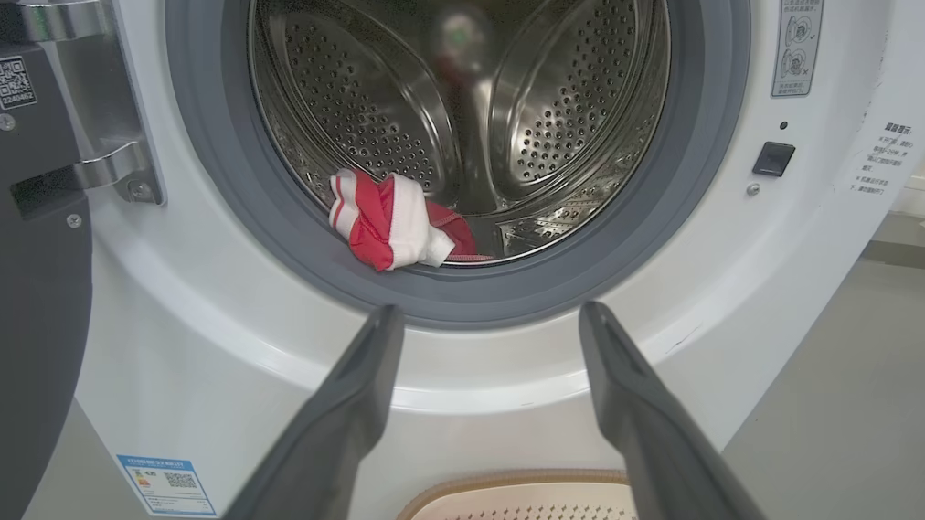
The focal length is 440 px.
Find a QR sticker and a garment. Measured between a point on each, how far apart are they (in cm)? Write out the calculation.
QR sticker: pixel (4, 68), depth: about 17.4 cm
Garment: pixel (402, 229), depth: about 36.1 cm
Difference across the image: about 15.0 cm
Depth difference = 36.1 - 17.4 = 18.7 cm
Total distance = sqrt(difference across the image^2 + depth difference^2) = sqrt(15.0^2 + 18.7^2) = 24.0 cm
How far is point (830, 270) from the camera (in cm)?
32.1
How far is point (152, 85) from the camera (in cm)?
23.9
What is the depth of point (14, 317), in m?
0.204
